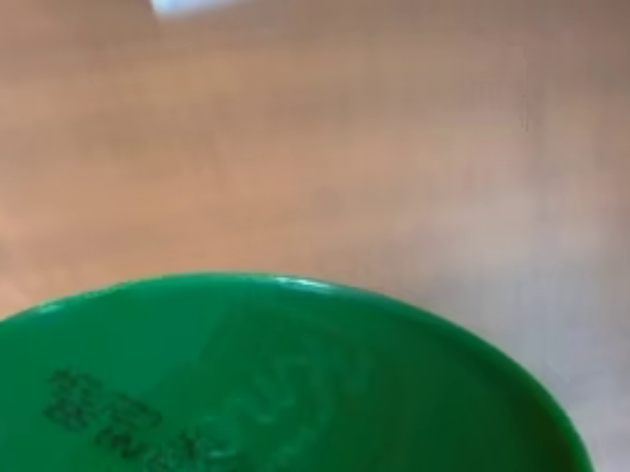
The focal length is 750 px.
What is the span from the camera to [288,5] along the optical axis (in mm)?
450

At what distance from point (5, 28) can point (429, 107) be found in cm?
24.8

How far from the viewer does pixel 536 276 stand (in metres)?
0.48

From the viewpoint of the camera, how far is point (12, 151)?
0.39 metres

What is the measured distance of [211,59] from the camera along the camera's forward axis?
430 mm

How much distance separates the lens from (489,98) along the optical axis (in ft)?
1.60

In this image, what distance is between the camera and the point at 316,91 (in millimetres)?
449

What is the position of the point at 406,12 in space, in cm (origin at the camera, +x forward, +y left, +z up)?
(47.7, -5.4, 13.5)

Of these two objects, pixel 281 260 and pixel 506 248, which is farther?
pixel 506 248

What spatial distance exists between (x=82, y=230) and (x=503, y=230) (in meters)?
0.26

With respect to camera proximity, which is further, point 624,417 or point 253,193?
point 624,417

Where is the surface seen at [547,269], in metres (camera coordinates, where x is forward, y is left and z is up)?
(0.487, -0.144, -0.022)

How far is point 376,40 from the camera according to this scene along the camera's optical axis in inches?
18.39

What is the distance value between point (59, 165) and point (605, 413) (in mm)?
366

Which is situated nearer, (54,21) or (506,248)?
(54,21)

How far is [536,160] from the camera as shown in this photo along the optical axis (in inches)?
19.46

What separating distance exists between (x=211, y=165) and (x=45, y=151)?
0.296 feet

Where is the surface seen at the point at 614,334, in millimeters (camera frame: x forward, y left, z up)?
(498, -190, -64)

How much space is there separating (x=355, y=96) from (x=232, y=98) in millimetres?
75

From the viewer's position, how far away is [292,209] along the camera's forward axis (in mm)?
434

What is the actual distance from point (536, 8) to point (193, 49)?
22.9cm
